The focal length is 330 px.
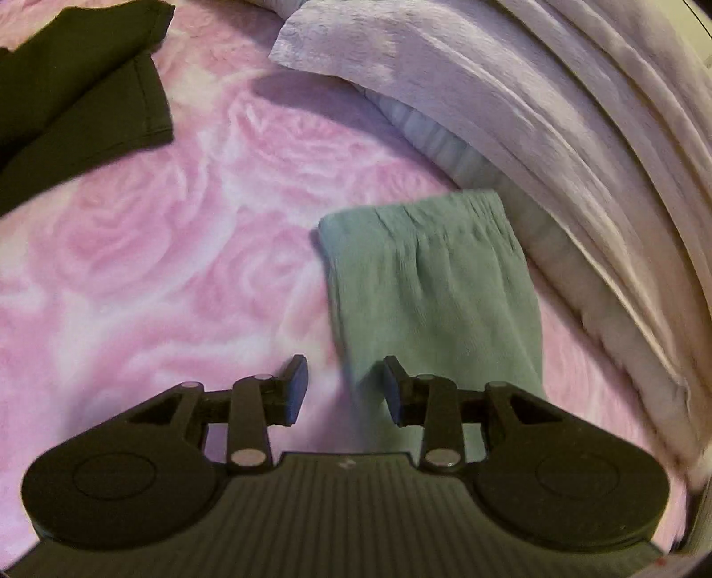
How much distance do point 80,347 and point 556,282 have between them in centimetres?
33.3

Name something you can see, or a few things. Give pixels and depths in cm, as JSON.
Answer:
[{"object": "leg", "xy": [426, 285], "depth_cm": 18.4}, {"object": "pale bedding", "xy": [511, 89], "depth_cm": 17.4}]

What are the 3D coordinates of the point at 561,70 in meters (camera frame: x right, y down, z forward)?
(0.148, -0.152, 0.160)

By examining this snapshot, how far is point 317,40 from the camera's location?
0.614 ft

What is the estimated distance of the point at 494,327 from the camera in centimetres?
17.5

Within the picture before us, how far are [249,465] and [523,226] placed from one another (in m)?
0.254

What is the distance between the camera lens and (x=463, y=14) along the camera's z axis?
6.28 inches

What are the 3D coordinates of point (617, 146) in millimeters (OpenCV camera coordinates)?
(198, -105, 170)

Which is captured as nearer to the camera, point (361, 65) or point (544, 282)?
point (361, 65)

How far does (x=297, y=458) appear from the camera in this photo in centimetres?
6.3

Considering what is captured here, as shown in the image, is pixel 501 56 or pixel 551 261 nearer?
pixel 501 56

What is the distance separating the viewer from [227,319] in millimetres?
149

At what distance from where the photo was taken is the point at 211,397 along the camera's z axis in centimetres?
9.3

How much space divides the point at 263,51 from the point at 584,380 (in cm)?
41.2

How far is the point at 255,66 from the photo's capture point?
0.225 m

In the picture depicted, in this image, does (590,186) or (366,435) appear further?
(590,186)

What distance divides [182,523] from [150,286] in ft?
0.408

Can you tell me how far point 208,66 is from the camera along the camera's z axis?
207 millimetres
